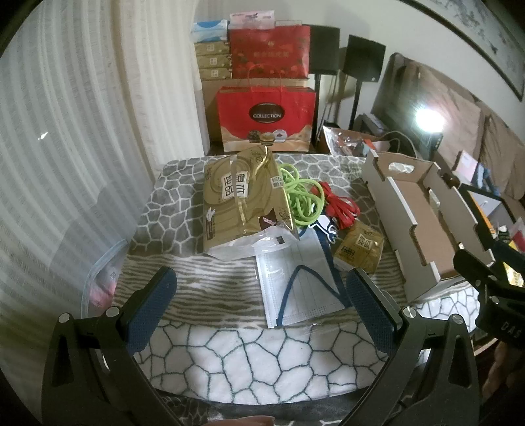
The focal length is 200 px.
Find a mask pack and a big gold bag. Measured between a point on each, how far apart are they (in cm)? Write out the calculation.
Mask pack: at (301, 284), depth: about 21.8 cm
Big gold bag: at (239, 200), depth: about 21.6 cm
Gap in the image plane: about 11.8 cm
Depth gap = 21.8 - 21.6 = 0.2 cm
Straight-line distance = sqrt(gap in the image plane^2 + depth gap^2) = sqrt(11.8^2 + 0.2^2) = 11.8 cm
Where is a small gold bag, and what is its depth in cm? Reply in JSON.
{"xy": [359, 249], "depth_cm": 21.7}
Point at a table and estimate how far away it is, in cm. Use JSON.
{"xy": [262, 363], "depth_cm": 15.9}
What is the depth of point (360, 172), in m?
0.36
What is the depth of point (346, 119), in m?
1.04
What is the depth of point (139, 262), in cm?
24.0
